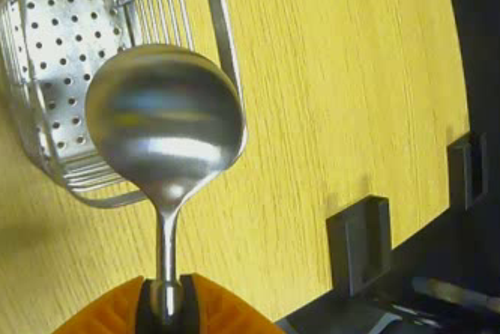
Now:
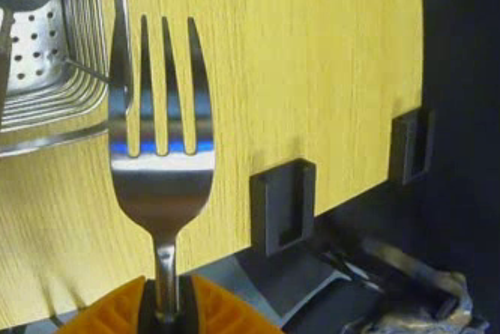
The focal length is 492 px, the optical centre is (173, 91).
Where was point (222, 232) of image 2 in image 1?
[306, 278]
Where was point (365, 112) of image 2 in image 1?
[422, 142]
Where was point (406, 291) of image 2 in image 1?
[464, 321]
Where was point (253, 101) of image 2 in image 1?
[321, 143]
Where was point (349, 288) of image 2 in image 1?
[405, 327]
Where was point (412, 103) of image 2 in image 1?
[461, 128]
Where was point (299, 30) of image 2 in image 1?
[355, 67]
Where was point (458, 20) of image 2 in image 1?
[481, 45]
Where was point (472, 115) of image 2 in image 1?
out of view
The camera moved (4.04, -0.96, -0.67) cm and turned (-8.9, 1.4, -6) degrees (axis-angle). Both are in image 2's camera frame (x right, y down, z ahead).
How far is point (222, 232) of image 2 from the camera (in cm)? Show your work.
In image 1: (306, 278)
Lens distortion: too large to triangulate
Estimated depth ~ 38.4 cm
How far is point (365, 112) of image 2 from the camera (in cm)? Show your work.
In image 1: (422, 142)
Lens distortion: too large to triangulate
Estimated depth ~ 43.8 cm
